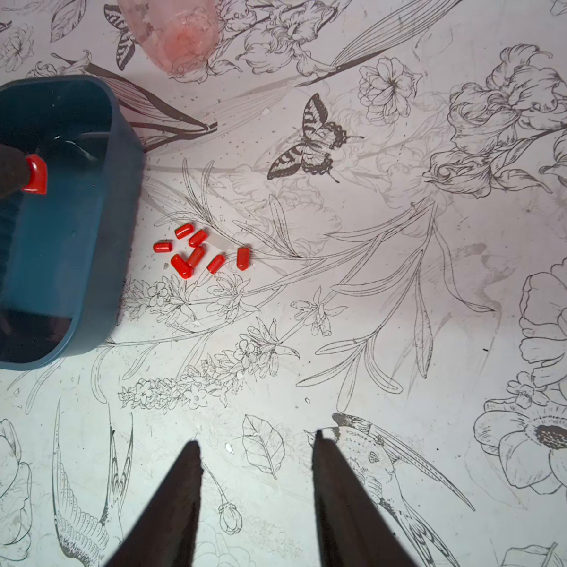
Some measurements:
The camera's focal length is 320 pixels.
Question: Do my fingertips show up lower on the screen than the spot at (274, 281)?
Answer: yes

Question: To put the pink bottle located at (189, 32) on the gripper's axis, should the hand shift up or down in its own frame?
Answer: up

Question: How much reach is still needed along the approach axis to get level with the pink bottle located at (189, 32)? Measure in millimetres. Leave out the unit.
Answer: 350

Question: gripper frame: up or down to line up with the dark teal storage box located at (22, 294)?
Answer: down

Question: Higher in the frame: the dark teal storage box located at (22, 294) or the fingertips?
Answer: the dark teal storage box located at (22, 294)

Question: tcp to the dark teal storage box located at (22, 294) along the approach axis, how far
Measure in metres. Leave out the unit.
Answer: 0.231

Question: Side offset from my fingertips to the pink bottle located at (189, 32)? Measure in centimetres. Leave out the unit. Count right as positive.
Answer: -7.7

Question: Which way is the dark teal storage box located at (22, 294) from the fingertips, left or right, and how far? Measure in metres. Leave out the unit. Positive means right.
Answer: -0.253

